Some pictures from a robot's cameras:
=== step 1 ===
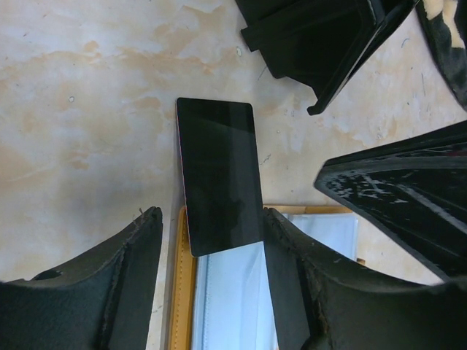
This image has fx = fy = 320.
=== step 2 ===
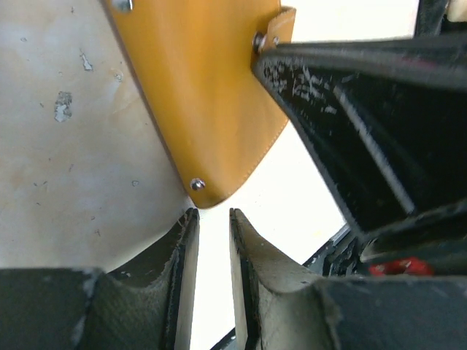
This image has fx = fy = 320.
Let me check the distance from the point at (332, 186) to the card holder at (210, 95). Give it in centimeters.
5.7
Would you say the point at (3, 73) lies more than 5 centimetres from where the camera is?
Yes
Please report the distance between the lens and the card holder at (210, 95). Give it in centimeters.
11.6
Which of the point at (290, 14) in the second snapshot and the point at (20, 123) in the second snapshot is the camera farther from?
point at (290, 14) in the second snapshot
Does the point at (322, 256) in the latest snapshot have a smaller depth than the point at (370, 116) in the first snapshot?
No
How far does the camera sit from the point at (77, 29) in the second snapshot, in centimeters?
8.7
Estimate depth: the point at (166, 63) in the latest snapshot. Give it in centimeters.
9.8
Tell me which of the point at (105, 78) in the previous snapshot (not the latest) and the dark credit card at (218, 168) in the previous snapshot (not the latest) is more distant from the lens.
dark credit card at (218, 168) in the previous snapshot (not the latest)
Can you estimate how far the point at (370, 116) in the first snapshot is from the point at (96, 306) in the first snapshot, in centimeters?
27.7
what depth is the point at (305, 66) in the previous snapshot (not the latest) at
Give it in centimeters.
18.1
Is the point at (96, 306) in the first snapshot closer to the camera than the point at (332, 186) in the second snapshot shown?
Yes
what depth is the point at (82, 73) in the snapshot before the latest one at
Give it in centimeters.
13.7
